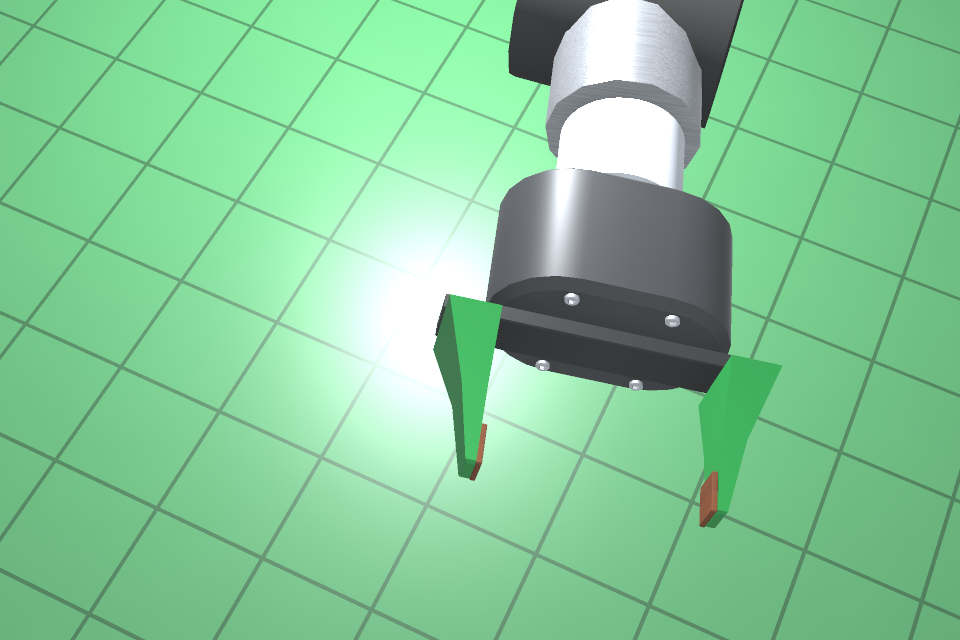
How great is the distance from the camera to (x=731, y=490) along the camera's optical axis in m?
0.417

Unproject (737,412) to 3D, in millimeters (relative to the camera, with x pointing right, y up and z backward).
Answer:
(84, -30, -428)

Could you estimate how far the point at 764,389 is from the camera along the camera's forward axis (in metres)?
0.432

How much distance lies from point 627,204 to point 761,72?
27.3cm

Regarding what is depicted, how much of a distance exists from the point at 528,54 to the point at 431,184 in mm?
130

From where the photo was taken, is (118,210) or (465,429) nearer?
(465,429)

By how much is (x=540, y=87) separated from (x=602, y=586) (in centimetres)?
26.6

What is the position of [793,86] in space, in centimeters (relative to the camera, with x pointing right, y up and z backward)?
(16.2, 12.1, -68.2)

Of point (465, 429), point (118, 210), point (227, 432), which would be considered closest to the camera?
point (465, 429)

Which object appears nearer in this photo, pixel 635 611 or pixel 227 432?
pixel 635 611

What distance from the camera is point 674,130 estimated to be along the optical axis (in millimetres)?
483

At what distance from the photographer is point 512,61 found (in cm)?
53.4

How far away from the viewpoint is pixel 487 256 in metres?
0.622

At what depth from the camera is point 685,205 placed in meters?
0.452

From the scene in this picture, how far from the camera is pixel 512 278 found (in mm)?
433

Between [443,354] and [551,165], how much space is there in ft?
0.767

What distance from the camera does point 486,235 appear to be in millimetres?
628

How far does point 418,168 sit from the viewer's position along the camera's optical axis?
64.7 centimetres

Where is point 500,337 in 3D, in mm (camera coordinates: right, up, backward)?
(7, -6, -442)

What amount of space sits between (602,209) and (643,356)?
0.168ft

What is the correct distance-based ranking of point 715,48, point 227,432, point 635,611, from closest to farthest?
point 715,48 → point 635,611 → point 227,432

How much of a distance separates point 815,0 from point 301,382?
13.90 inches

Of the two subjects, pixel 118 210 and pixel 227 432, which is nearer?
pixel 227 432
